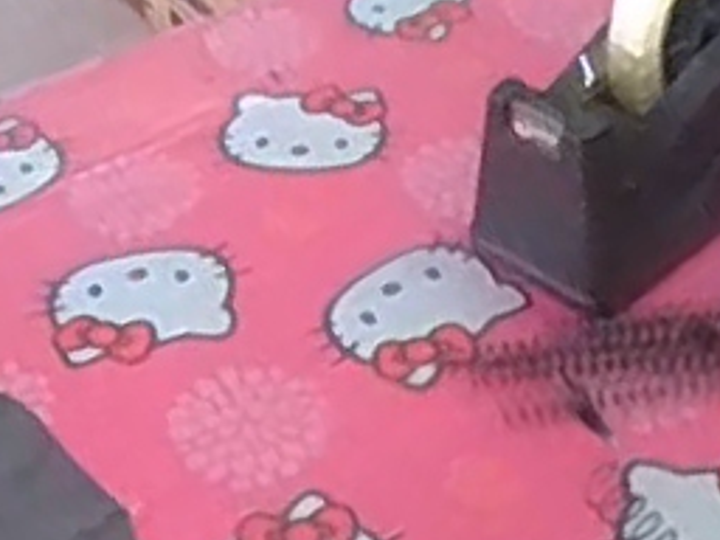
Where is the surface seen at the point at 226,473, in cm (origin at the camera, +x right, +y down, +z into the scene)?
(-5.2, 7.9, 62.3)

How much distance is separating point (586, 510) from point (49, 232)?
0.303 meters

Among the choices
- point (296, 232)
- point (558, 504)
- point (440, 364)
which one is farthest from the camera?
point (296, 232)

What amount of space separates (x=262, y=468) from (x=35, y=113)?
29.0 cm

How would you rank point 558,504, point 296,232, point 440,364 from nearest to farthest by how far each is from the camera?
point 558,504, point 440,364, point 296,232

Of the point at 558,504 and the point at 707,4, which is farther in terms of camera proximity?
the point at 707,4

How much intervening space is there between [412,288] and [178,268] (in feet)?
0.351

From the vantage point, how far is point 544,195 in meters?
0.687

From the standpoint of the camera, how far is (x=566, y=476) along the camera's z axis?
1.983ft

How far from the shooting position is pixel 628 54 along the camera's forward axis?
666 mm

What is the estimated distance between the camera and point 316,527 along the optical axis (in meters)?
0.600

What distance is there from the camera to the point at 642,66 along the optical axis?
0.667 metres

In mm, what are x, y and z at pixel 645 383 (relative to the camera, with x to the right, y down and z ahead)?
(114, 45, 637)

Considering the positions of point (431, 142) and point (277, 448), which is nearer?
point (277, 448)

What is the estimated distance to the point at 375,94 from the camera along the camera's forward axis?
82.1cm

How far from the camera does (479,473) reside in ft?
2.001

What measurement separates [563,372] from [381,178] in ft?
0.553

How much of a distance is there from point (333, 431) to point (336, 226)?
137mm

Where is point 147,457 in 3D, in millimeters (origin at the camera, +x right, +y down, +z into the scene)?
(-84, 74, 633)

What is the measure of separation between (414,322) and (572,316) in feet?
0.223

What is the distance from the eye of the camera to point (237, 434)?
25.18 inches

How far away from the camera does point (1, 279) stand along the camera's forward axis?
73.5 cm
